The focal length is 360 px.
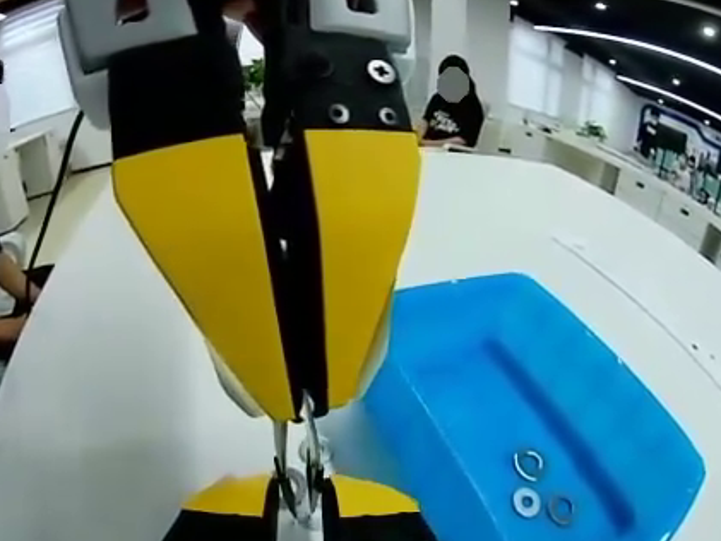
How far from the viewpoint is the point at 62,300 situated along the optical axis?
0.726 ft

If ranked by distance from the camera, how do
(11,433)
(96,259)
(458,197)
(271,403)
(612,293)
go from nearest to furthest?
1. (271,403)
2. (11,433)
3. (96,259)
4. (612,293)
5. (458,197)

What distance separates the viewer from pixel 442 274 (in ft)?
1.003

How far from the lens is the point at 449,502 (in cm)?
10.6

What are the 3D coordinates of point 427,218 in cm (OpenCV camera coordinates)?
(7.9, -6.2, 41.8)

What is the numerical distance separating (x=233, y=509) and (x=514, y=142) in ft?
11.632

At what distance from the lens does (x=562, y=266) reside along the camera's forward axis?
35.9 cm

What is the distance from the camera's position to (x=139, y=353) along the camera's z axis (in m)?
0.187

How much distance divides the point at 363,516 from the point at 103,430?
146mm

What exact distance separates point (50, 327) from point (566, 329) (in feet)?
1.122

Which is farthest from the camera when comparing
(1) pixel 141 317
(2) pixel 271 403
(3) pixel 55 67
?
(3) pixel 55 67

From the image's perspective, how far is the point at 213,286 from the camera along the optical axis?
0.048 m

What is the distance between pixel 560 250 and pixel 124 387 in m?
0.455

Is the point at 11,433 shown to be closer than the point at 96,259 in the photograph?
Yes

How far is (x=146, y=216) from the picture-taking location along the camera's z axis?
4.3 cm

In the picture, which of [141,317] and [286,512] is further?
[141,317]

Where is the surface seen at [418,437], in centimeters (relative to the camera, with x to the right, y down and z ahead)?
(2.4, 6.2, 12.5)

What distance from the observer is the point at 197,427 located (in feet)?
0.496

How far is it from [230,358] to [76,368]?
7.72 inches

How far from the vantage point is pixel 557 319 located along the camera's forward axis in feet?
0.606

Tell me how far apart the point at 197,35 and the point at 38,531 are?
191 mm

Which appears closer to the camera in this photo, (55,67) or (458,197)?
(458,197)

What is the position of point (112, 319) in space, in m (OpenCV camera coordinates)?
(-0.173, 0.031, 0.210)
